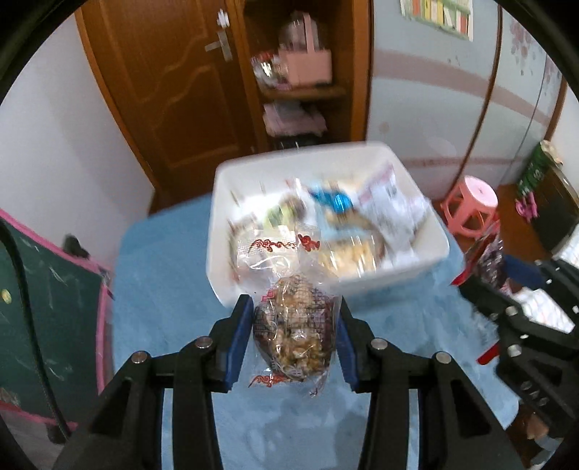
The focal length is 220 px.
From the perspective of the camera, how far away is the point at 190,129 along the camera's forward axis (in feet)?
3.895

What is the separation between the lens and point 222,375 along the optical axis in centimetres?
6.5

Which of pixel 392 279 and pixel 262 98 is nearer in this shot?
pixel 392 279

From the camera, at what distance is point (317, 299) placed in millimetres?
107

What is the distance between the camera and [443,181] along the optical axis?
1083 millimetres

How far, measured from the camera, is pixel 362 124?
717 mm

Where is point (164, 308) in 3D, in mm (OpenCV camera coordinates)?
(-208, 107, 323)

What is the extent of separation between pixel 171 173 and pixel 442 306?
169.9 centimetres

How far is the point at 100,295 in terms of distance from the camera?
486mm

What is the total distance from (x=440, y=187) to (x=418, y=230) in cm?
116.6

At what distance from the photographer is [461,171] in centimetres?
102.4

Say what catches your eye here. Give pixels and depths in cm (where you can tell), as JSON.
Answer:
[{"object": "white bin", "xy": [362, 278], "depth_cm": 24.8}, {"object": "blue-covered worktop", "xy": [163, 289], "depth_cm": 34.3}, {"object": "clear-wrapped nut snack", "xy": [291, 329]}]

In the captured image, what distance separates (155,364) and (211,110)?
1.427 metres

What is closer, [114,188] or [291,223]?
[291,223]

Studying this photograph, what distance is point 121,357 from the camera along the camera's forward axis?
27.6 cm

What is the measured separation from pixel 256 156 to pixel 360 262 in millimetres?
1396

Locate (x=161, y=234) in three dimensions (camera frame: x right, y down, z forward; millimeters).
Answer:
(-264, -23, 411)

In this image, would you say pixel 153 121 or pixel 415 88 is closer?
pixel 415 88
